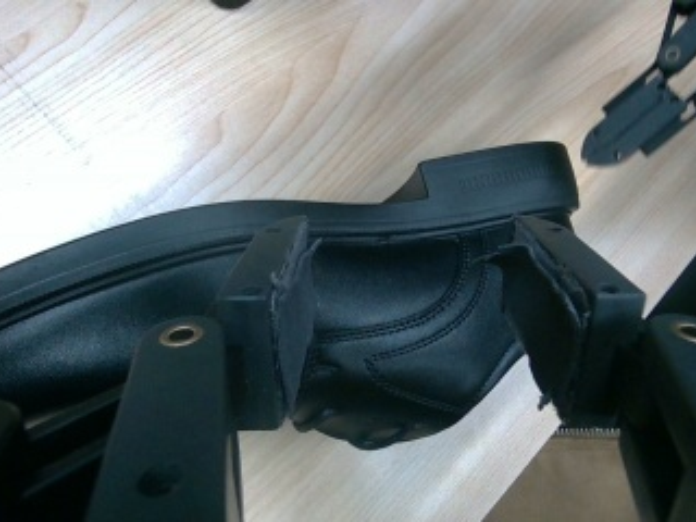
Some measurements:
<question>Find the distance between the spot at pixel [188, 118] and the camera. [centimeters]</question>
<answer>roughly 26.4cm</answer>
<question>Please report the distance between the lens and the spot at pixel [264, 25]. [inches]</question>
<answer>roughly 11.1in</answer>
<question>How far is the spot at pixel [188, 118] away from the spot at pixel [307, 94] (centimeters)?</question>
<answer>roughly 6.8cm</answer>
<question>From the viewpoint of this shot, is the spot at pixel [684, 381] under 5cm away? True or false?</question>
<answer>false</answer>
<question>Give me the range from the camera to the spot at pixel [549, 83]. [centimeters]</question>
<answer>roughly 30.5cm</answer>
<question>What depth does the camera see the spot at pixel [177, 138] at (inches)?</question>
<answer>roughly 10.3in</answer>
